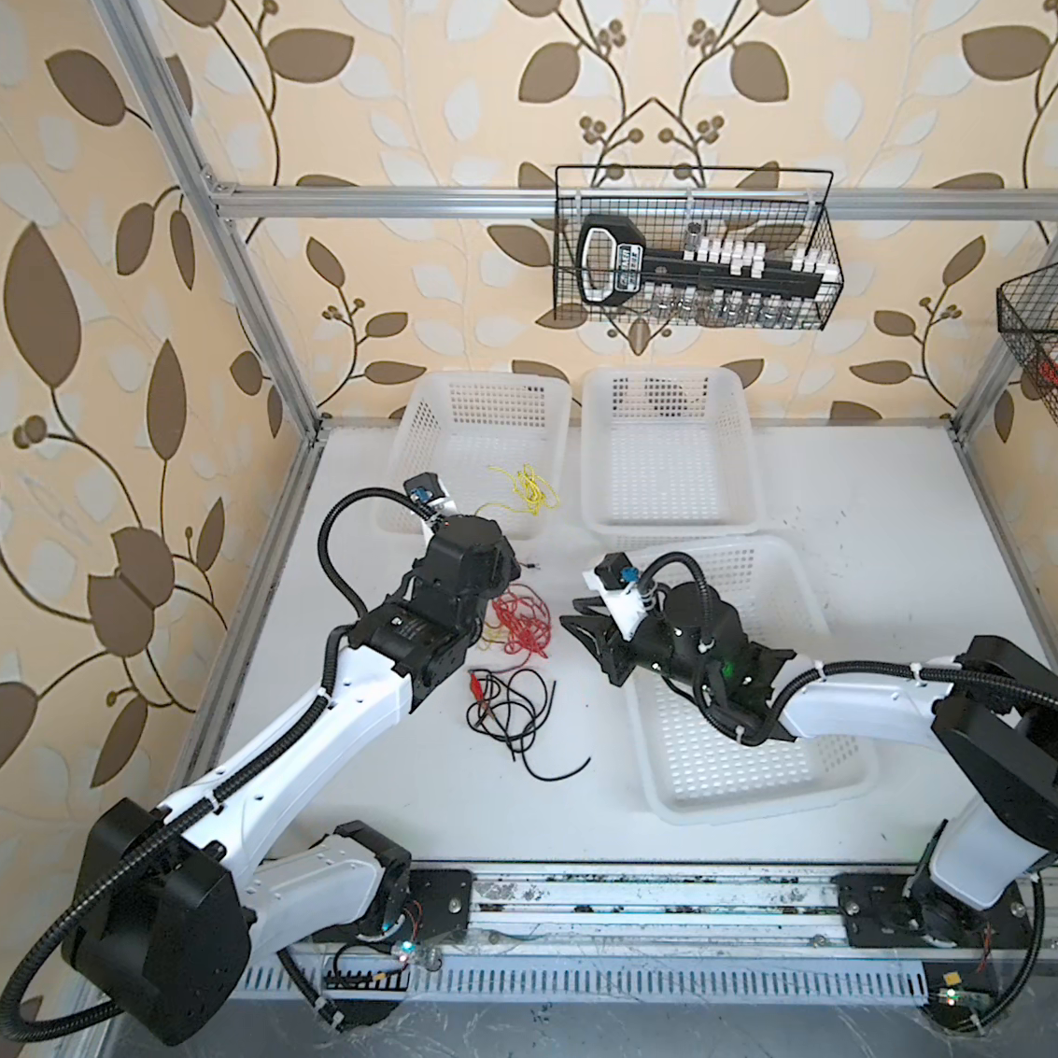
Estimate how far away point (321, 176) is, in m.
0.929
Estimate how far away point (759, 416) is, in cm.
124.0
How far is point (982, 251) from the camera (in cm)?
100.2
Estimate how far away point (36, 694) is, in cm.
67.6
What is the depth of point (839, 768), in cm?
80.9
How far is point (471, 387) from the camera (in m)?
1.163
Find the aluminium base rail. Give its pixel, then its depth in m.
(475, 930), 0.740 m
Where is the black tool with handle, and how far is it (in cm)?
(615, 266), 85.6 cm
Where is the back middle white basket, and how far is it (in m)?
(667, 454), 1.184 m
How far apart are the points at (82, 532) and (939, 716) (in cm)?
83.5
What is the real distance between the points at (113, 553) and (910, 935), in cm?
97.3
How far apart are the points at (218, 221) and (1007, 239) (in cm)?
111.1
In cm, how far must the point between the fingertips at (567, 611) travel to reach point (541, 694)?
13.7
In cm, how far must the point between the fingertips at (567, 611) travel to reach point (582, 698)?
15.2
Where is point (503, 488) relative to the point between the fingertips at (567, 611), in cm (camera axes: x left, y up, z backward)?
7.8, 14.6, -1.8
